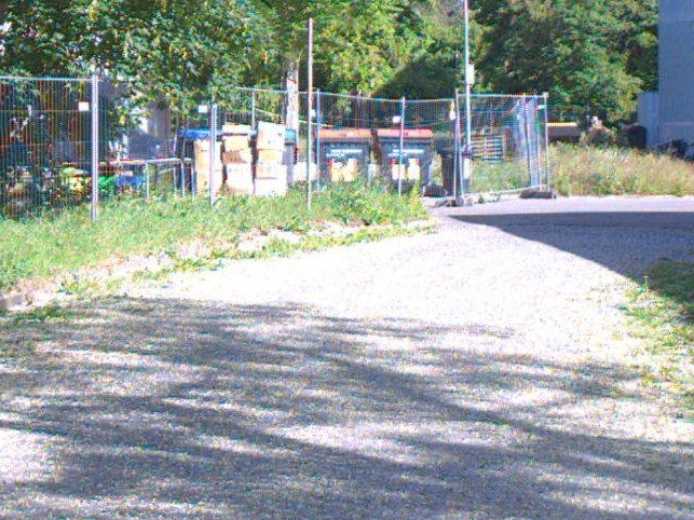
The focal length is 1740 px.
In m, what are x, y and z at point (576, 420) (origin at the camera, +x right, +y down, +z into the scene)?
(1.19, 0.79, 9.36)

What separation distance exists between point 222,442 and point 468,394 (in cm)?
214

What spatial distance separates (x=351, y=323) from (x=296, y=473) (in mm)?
5743

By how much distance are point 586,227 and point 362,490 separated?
18131 mm

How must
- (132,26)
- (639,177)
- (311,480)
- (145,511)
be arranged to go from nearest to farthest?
1. (145,511)
2. (311,480)
3. (132,26)
4. (639,177)

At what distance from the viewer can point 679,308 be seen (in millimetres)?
15199

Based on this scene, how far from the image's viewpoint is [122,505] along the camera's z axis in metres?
6.94

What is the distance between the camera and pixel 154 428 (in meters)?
8.75

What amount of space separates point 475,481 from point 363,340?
4774mm

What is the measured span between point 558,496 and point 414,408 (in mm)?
2173

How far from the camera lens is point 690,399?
10.3 meters

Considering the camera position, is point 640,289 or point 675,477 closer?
point 675,477

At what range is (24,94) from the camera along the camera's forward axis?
825 inches

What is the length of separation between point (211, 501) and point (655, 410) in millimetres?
3453

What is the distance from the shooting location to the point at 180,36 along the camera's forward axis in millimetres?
20942

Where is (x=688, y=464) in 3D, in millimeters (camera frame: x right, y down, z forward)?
(1527, 874, 8176)

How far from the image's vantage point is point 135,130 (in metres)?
25.6

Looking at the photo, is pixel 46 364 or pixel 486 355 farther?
pixel 486 355

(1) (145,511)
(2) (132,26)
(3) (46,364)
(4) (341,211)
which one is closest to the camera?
(1) (145,511)

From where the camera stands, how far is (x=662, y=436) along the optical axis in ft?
29.3

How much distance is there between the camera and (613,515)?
23.3 ft

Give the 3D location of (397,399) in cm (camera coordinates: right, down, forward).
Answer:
(27, 73, 980)

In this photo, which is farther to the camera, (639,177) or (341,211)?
(639,177)
